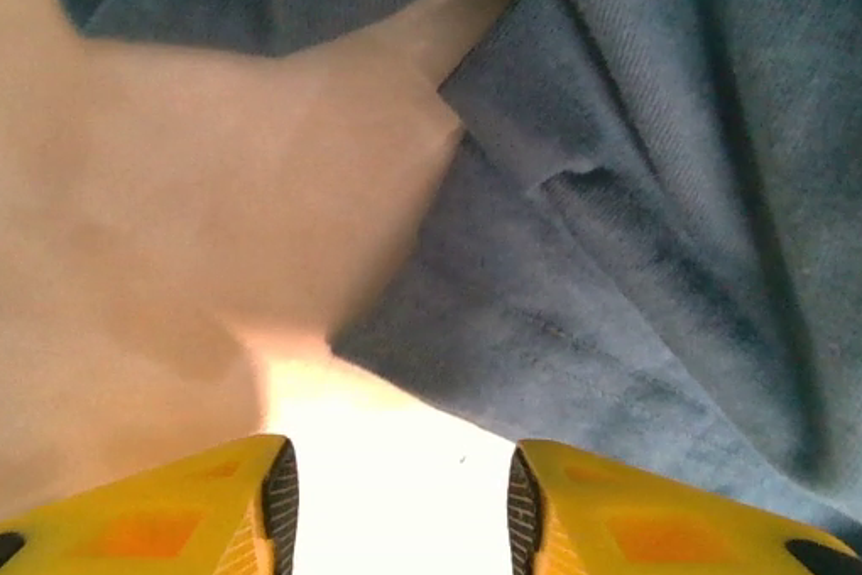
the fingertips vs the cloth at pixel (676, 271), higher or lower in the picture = lower
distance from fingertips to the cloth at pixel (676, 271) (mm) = 51
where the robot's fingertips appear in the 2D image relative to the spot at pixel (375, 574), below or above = above
